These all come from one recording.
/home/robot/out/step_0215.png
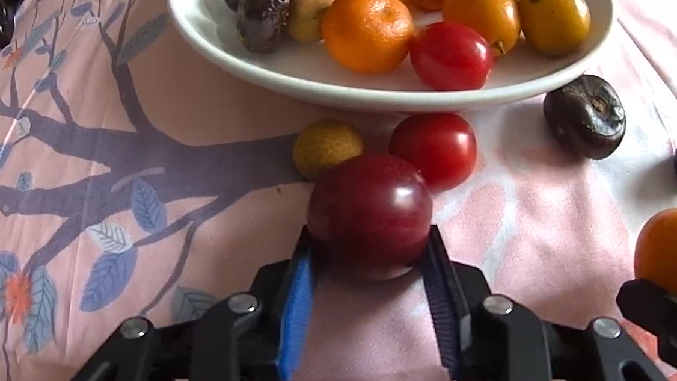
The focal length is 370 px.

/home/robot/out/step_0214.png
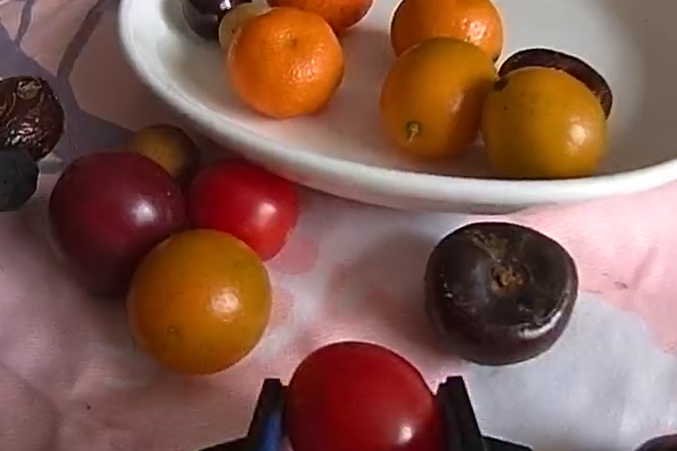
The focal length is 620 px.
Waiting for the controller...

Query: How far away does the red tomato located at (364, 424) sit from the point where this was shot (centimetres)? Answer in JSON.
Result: {"value_cm": 10.6}
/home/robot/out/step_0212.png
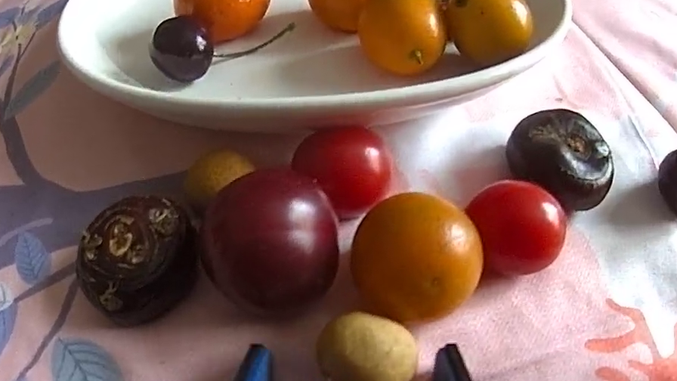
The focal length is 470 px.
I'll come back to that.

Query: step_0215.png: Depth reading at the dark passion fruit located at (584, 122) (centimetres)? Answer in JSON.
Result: {"value_cm": 13.4}
